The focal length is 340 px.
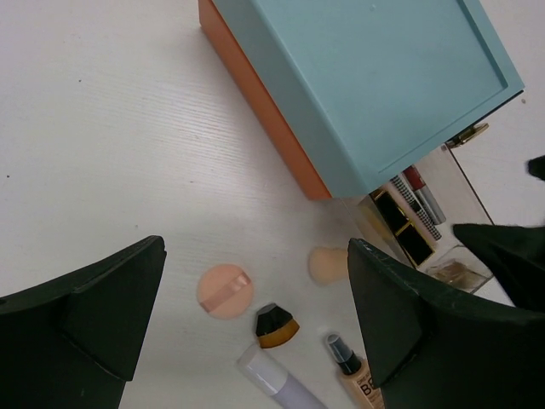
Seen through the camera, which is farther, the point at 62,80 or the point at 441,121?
the point at 62,80

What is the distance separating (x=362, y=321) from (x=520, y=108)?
0.465m

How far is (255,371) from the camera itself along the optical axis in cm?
34.7

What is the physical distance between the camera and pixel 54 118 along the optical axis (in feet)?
1.121

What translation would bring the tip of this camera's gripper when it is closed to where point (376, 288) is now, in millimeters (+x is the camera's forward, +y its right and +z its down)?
(-41, 42, 10)

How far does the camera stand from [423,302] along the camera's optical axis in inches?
3.05

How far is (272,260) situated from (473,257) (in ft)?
0.642

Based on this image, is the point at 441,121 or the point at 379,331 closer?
the point at 379,331

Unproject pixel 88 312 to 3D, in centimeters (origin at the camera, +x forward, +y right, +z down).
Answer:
(8.9, -4.8, 2.8)

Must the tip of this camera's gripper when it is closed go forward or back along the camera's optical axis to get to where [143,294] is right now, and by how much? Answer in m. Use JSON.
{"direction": "back", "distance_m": 0.023}

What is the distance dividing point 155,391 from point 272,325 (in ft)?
0.472

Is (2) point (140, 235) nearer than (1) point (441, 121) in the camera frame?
No

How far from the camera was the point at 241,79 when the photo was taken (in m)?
0.343

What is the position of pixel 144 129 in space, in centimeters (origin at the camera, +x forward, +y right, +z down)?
(35.6, -13.0, -8.4)

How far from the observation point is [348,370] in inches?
14.26

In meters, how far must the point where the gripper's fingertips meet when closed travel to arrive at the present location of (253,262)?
0.229

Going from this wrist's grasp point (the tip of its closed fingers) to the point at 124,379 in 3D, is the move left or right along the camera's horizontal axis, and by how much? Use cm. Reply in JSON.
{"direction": "left", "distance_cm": 4.2}

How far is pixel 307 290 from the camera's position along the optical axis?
0.384m

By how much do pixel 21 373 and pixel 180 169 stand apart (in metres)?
0.308

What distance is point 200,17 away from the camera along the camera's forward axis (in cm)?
35.2

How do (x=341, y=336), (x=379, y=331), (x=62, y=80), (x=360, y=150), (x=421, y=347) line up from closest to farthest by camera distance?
(x=421, y=347)
(x=379, y=331)
(x=360, y=150)
(x=62, y=80)
(x=341, y=336)

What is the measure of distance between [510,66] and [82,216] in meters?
0.410

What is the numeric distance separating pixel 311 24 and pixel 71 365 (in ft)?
0.794

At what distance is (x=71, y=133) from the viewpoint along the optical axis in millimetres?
344

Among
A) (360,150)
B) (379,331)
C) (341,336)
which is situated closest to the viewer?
(379,331)

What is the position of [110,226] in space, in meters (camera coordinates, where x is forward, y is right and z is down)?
(0.349, -0.163, 0.019)

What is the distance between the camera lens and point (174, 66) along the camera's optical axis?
36.2 cm
